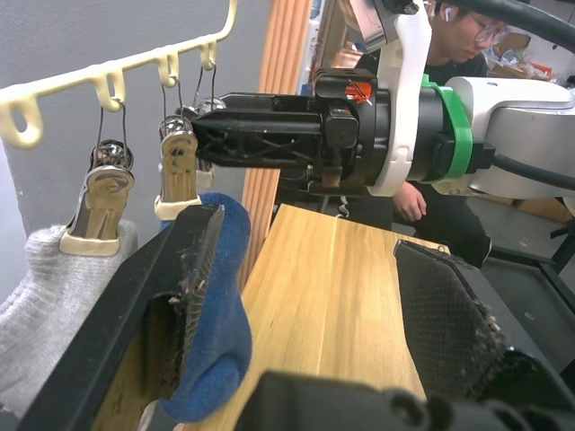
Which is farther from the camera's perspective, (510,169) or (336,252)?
(336,252)

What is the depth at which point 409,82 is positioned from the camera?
0.14 meters

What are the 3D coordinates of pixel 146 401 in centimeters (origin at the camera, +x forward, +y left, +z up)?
(6.5, 2.6, -3.4)

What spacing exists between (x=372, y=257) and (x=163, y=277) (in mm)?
502

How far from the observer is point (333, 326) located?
419 millimetres

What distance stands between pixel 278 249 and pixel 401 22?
454 millimetres

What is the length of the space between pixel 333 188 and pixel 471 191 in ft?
0.24

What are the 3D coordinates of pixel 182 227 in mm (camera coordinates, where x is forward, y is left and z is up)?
(78, 23, -3)

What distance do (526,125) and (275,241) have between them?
1.477 ft

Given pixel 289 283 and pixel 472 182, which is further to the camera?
pixel 289 283

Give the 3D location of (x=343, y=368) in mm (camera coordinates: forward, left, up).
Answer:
(369, -60, -160)

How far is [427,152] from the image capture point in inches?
6.29

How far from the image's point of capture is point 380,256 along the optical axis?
541 millimetres

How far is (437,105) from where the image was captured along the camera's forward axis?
157 mm

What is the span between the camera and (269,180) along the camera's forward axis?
1.635 ft

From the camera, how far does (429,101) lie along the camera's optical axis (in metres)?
0.16

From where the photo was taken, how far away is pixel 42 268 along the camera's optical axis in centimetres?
12.2

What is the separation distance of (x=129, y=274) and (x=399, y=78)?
0.416 feet

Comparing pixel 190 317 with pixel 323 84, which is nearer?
pixel 190 317

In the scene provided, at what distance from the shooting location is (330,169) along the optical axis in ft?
0.51

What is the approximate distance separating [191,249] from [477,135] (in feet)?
0.49

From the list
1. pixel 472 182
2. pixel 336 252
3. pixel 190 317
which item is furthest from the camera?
pixel 336 252

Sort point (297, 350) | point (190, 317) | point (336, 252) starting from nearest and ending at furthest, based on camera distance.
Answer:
1. point (190, 317)
2. point (297, 350)
3. point (336, 252)
